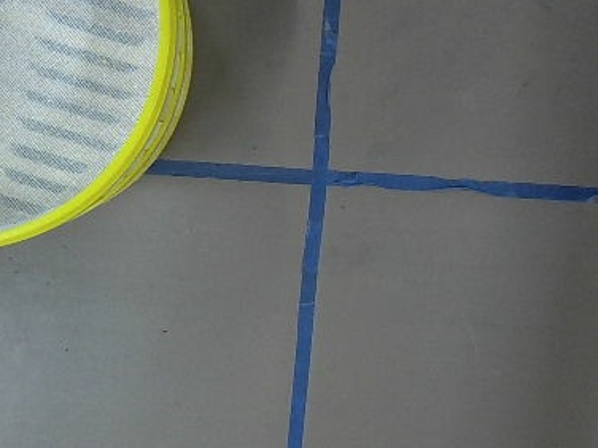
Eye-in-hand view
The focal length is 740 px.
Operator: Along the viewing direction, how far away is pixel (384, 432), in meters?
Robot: 0.506 m
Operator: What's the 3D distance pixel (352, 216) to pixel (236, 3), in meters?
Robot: 0.151 m
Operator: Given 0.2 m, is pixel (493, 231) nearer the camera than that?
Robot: no
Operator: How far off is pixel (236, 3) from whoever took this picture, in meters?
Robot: 0.456 m
